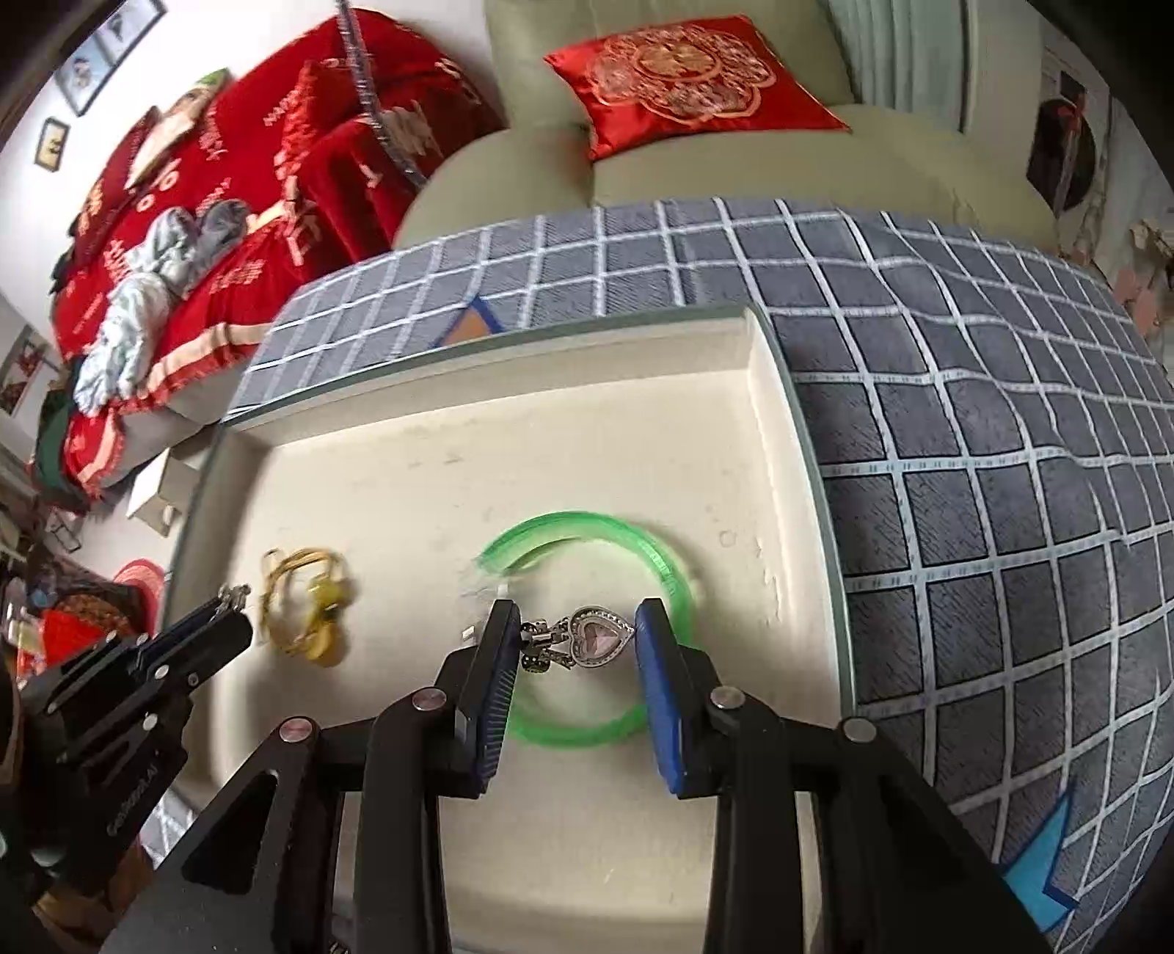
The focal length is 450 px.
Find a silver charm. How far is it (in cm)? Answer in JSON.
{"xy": [596, 634], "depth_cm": 12.5}
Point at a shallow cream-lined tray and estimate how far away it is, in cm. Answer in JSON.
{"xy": [666, 422], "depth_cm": 16.9}
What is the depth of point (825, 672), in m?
0.10
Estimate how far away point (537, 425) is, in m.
0.18
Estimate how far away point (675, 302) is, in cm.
20.0
